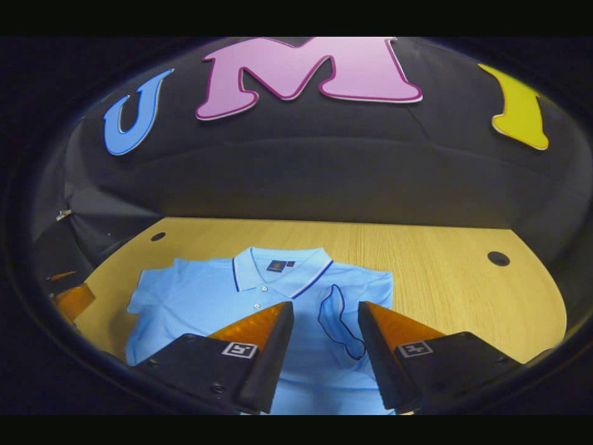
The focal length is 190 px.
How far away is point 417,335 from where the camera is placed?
67mm

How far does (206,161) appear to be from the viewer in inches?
13.97

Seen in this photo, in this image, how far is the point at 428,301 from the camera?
0.673 ft

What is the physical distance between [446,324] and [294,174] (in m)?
0.40

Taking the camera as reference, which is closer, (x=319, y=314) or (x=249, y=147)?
(x=319, y=314)

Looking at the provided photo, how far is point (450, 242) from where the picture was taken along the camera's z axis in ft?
1.03

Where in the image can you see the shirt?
(199, 303)

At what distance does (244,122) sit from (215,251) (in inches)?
12.67

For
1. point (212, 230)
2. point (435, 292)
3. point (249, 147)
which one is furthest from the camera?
point (212, 230)

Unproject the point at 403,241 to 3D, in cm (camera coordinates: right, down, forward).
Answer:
(22.7, 4.3, 35.4)

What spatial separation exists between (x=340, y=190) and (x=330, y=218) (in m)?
0.10

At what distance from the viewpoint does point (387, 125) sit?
226 mm

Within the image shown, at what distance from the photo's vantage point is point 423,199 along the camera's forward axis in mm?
325

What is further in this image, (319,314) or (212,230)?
(212,230)

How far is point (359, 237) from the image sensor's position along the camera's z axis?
394 mm

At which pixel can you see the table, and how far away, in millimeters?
(435,278), 244 millimeters

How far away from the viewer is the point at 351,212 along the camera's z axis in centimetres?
41.3

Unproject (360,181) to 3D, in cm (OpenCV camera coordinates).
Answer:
(11.9, -9.1, 33.7)

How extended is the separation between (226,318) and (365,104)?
0.41 meters
